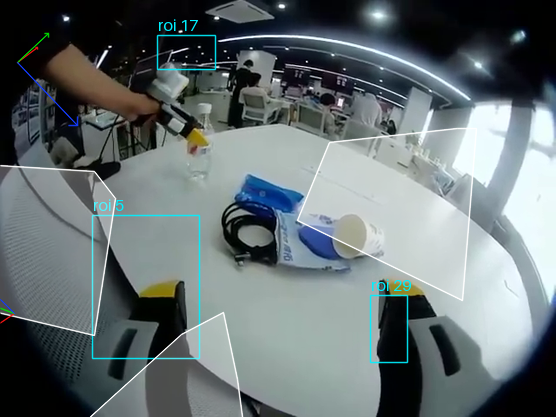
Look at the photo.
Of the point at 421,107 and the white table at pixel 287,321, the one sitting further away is the point at 421,107.
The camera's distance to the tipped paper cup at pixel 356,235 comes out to twenty-seven centimetres.
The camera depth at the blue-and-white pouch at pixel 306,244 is thirty centimetres.
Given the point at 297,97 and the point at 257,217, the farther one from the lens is the point at 297,97.
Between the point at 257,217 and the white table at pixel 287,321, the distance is twenty centimetres.
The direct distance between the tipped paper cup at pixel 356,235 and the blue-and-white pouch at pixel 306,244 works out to eight centimetres.
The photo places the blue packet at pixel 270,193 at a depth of thirty-nine centimetres.
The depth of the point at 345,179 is sixty-one centimetres.
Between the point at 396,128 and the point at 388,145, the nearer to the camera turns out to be the point at 388,145.
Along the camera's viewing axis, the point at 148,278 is nineteen centimetres out.
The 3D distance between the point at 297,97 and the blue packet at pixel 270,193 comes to three hundred fifty-three centimetres.
